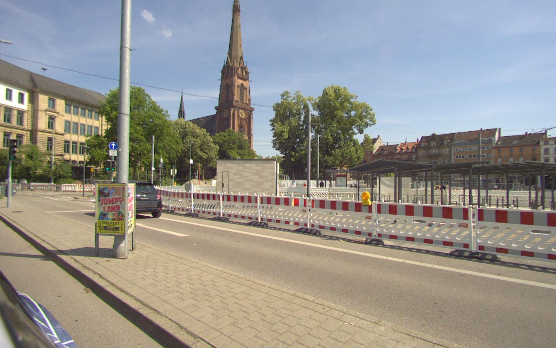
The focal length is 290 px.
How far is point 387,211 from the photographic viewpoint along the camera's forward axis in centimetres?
736

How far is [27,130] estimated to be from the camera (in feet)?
190

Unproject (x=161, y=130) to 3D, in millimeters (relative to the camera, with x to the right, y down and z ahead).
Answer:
(-23287, -8482, 60114)

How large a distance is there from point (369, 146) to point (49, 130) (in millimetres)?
66914

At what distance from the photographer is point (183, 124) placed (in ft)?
232

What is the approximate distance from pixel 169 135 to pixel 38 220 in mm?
53622

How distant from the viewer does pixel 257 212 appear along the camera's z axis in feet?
54.6

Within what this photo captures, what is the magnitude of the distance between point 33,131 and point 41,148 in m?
3.70

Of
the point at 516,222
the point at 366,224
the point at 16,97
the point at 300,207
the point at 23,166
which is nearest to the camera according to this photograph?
the point at 516,222

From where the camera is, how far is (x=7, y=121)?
5467 cm

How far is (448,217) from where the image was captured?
6527 mm

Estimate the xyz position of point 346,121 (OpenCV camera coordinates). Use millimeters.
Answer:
(14978, -10291, 59561)

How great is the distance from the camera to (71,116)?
65636 mm

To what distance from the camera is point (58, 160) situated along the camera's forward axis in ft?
204

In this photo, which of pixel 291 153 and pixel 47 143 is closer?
pixel 291 153

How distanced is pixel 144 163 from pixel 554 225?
70.4 metres

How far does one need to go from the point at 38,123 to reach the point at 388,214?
72763mm

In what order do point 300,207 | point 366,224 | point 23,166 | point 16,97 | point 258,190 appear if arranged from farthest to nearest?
1. point 16,97
2. point 23,166
3. point 258,190
4. point 366,224
5. point 300,207

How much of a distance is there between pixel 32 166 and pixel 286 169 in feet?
151

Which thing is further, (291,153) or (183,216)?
(291,153)

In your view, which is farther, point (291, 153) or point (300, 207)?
point (291, 153)

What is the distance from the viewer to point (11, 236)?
771 centimetres

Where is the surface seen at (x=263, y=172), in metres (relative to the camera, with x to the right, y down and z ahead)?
(-0.63, -0.04, 17.67)
